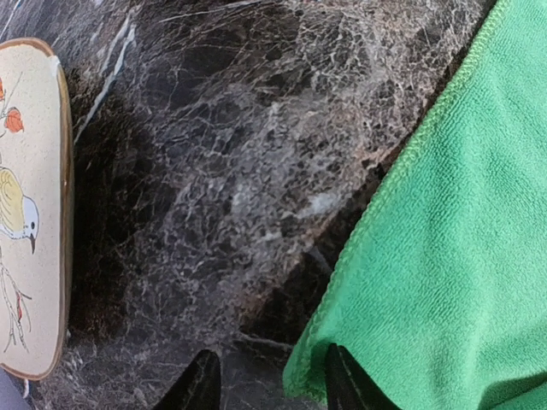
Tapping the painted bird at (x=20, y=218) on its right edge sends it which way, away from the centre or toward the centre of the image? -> away from the centre
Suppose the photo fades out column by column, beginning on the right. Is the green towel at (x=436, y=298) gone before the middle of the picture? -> yes
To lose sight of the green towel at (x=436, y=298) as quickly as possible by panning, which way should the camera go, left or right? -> left
